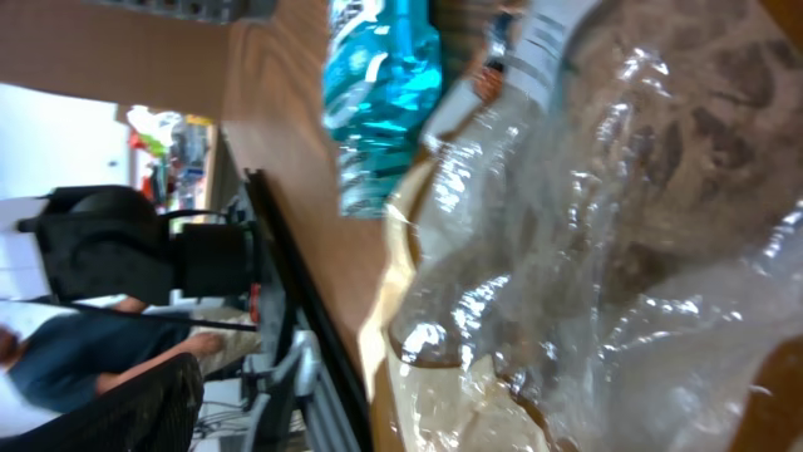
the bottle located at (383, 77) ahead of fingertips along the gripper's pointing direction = 4 inches
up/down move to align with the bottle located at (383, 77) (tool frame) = up 2 inches
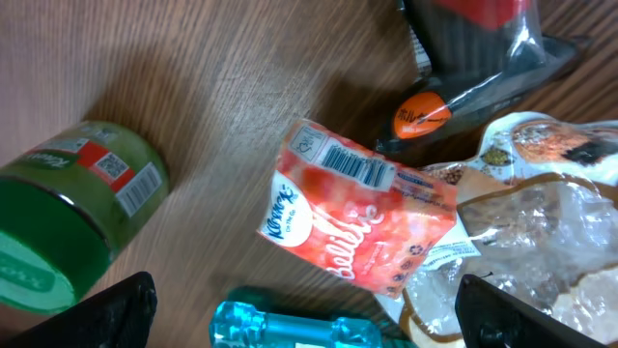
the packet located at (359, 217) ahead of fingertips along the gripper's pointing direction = 1 inch
